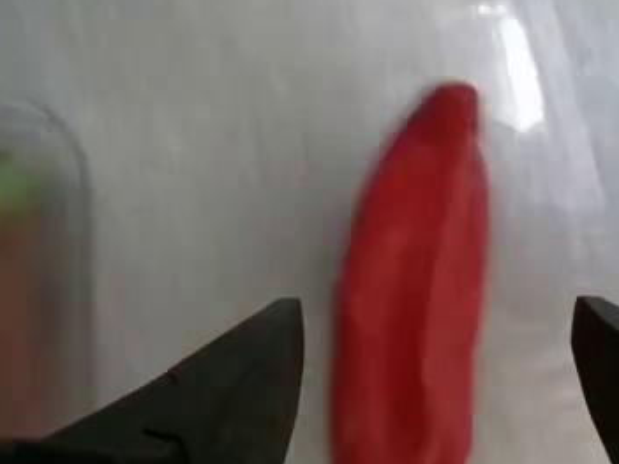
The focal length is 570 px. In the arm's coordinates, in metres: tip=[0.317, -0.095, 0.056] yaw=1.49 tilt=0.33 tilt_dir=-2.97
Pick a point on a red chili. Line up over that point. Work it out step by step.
Red chili: at (411, 277)
Spot straight below the gripper: (435, 301)
Error right in the picture ≈ -0.005 m
Error up in the picture ≈ 0.005 m
Picture right, in the arm's axes = (cos(yaw), sin(yaw)) = (cos(1.49), sin(1.49)) = (0.081, 0.997)
Picture up, in the arm's axes = (-sin(yaw), cos(yaw)) = (-0.997, 0.081)
Move = error right * picture right + error up * picture up = -0.005 * (0.081, 0.997) + 0.005 * (-0.997, 0.081) = (-0.005, -0.005) m
Target = tip + move = (0.317, -0.095) + (-0.005, -0.005) = (0.312, -0.100) m
Length of the move = sqrt((-0.005)^2 + (-0.005)^2) = 0.007 m
Already lined up (within 0.02 m)? 0.007 < 0.02, so yes
